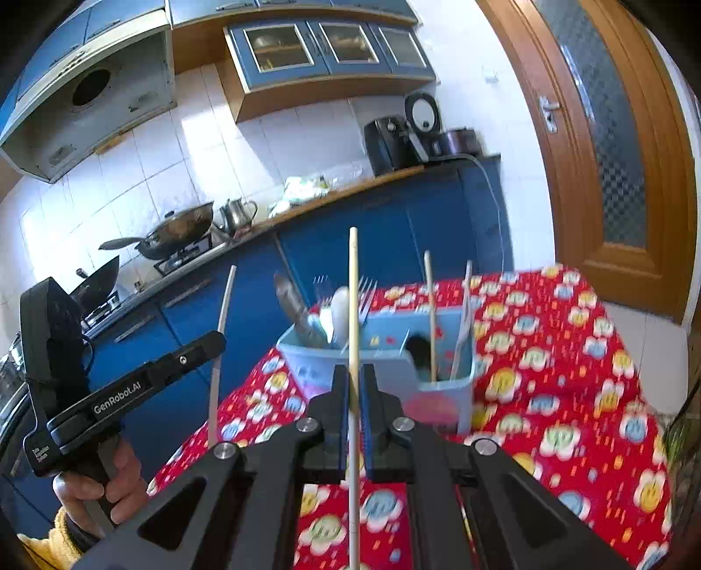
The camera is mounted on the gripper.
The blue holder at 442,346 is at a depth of 0.254 meters.
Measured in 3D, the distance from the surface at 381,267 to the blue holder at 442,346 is 0.686 meters.
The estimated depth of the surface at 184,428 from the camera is 0.672 meters.
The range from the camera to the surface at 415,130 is 1.207 meters.
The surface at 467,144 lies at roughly 1.094 meters from the camera.
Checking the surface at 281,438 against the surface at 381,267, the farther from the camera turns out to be the surface at 381,267.
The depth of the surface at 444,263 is 1.083 meters.
